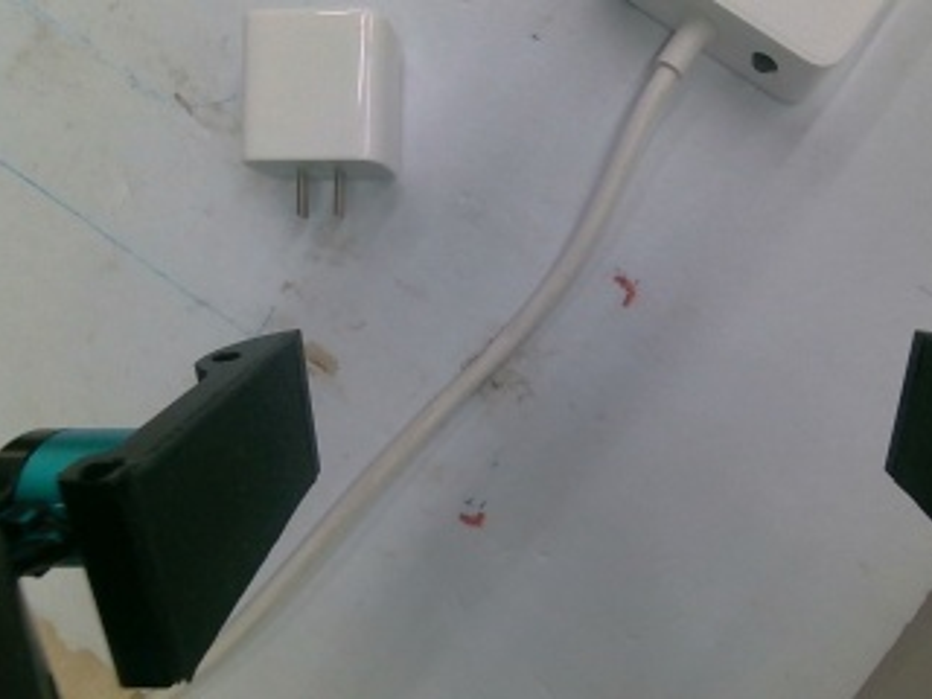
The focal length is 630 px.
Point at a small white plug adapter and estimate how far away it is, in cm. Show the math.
Location: (324, 53)
Edges: (246, 113), (400, 113)
Size in the image = 400 - 246 = 154 px
Physical size: about 4.8 cm
Distance from the camera = focal length * physical size / size in the image = 630 * 4.8 / 154 = 19.6 cm
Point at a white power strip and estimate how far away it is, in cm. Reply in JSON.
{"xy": [787, 39], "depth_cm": 18.5}
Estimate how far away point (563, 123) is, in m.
0.219
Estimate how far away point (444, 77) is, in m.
0.221
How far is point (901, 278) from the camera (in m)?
0.212
